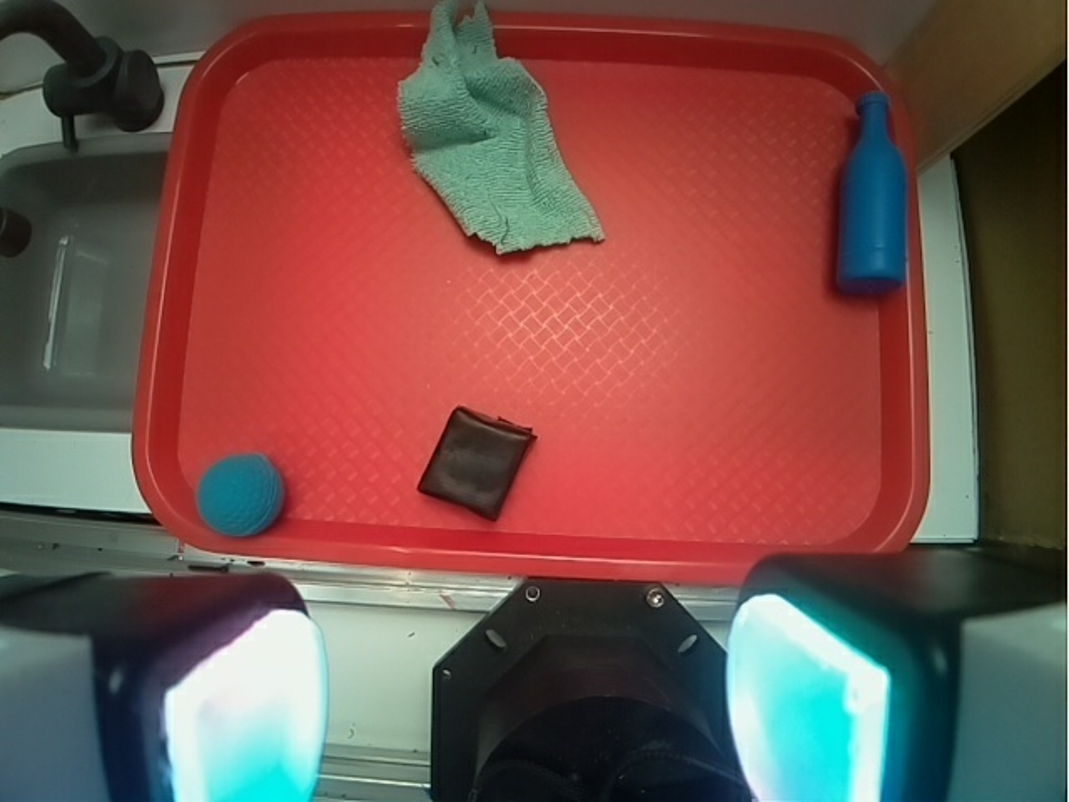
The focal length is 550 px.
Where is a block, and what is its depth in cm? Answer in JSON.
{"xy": [475, 465], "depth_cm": 27.9}
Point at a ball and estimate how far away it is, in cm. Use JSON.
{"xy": [244, 495], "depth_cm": 26.8}
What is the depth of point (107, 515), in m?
0.304
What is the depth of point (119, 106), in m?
0.303
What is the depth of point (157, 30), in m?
0.309
